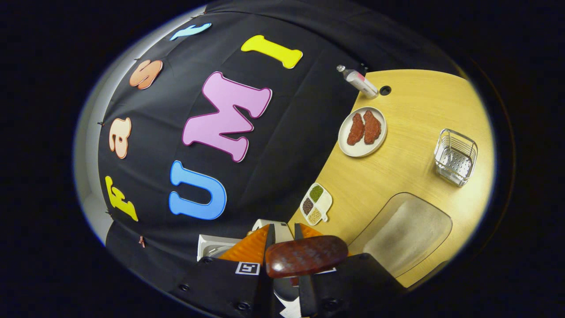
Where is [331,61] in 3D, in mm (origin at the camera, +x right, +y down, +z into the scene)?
(254, -606, 536)

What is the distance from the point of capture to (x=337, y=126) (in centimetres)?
64.6

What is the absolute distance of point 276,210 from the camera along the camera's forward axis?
2.340 ft

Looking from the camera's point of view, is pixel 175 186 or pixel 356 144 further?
pixel 175 186

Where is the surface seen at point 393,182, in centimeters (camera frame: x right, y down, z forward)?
(28.3, 5.8, 27.8)

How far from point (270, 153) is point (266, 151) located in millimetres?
21

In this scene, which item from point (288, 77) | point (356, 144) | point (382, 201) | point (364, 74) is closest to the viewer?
point (382, 201)

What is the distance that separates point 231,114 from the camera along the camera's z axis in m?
0.53

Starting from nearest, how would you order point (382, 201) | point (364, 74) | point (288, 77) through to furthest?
point (382, 201) < point (288, 77) < point (364, 74)

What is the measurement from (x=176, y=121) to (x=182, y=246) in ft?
2.56

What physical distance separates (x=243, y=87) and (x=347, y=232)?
0.71 m

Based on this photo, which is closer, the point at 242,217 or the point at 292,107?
the point at 292,107

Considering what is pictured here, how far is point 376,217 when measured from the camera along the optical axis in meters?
0.29

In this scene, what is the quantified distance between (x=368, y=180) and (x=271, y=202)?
485 mm

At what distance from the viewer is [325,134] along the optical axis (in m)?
0.65

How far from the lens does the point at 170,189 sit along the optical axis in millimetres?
534

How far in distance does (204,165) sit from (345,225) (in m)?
0.61

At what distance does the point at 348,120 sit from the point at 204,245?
26.06 inches

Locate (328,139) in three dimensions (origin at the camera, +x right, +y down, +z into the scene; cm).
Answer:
(22.1, -12.5, 65.8)

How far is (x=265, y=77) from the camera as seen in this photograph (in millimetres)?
507

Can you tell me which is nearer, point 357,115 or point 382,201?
point 382,201

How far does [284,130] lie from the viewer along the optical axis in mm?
599

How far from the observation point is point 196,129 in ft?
1.66
